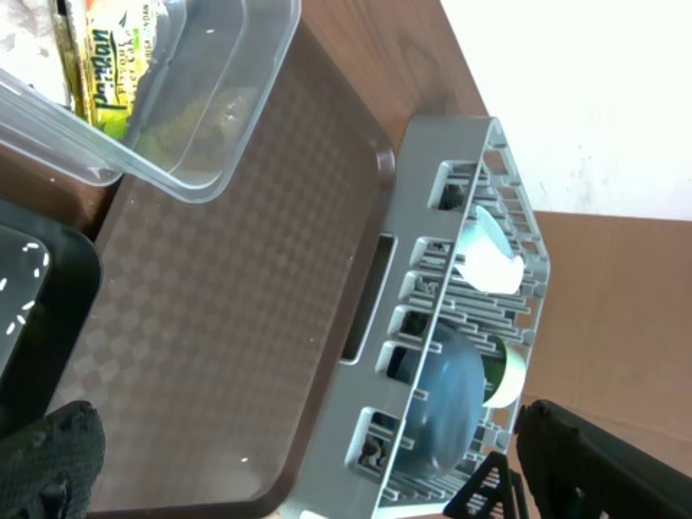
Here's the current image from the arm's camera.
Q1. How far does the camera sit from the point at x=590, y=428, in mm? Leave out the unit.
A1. 82

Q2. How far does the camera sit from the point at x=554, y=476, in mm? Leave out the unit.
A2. 87

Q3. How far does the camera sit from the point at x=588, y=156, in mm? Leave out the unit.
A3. 859

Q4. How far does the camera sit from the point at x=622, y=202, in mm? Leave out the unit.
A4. 974

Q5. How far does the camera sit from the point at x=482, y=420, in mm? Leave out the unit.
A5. 848

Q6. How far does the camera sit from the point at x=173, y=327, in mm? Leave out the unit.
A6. 331

